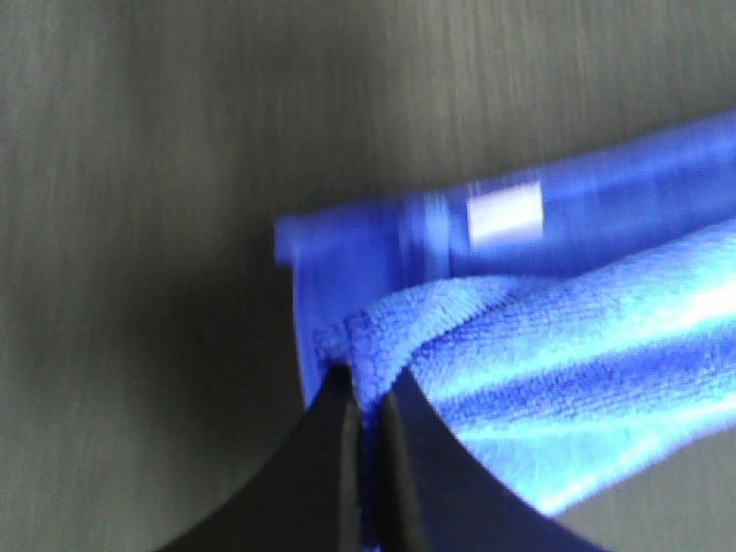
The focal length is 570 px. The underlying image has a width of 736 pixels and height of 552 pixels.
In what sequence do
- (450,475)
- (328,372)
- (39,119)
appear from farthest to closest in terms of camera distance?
(39,119) → (328,372) → (450,475)

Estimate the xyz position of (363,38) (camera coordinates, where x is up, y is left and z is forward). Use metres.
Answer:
(0.061, 0.001, 0.164)

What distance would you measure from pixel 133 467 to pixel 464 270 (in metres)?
0.112

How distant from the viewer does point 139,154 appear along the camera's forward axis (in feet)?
0.509

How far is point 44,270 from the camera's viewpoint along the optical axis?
6.05 inches

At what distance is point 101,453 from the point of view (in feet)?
0.533

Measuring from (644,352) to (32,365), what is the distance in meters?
0.174

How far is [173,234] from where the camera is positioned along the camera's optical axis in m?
0.159

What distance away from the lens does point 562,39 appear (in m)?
0.176

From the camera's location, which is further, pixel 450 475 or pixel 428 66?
pixel 428 66

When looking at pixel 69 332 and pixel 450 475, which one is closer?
pixel 450 475

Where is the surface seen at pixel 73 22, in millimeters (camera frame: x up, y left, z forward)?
(59, 76, 148)

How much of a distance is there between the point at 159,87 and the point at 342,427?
110mm

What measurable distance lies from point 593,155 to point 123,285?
0.484 ft

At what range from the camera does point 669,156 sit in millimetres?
182

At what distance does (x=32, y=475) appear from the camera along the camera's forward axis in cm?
15.9

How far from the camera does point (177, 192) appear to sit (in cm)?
15.8

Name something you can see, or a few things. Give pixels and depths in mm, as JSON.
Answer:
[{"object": "small white tag", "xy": [504, 214], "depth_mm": 172}, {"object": "blue towel", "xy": [541, 369], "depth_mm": 164}]
